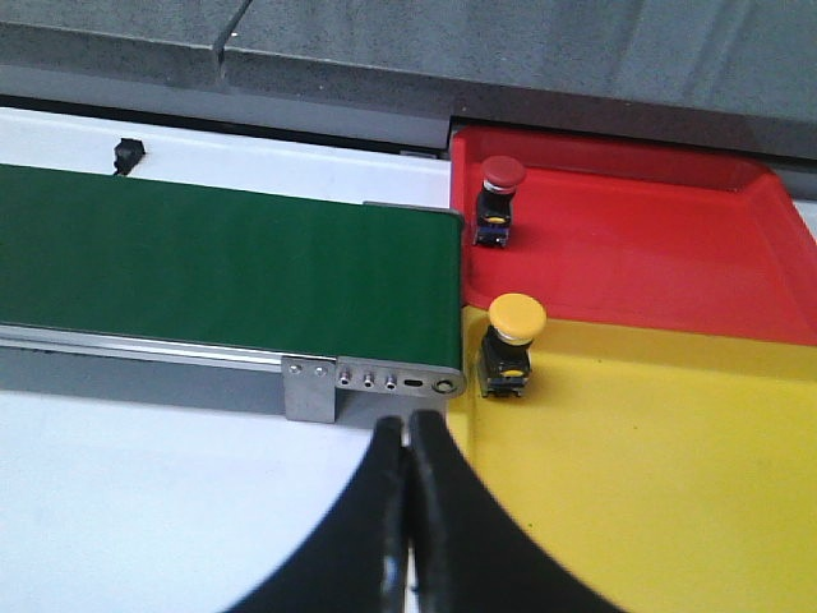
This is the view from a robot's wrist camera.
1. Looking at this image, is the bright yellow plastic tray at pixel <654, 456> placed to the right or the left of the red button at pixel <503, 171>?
right
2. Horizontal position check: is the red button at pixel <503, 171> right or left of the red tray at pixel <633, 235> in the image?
left
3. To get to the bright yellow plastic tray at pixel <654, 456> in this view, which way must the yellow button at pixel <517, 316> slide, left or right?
right
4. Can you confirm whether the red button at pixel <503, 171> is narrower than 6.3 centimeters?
yes
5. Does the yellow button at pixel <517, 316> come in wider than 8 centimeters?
no
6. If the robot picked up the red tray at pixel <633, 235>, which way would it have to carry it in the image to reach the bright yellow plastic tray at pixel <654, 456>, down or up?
down
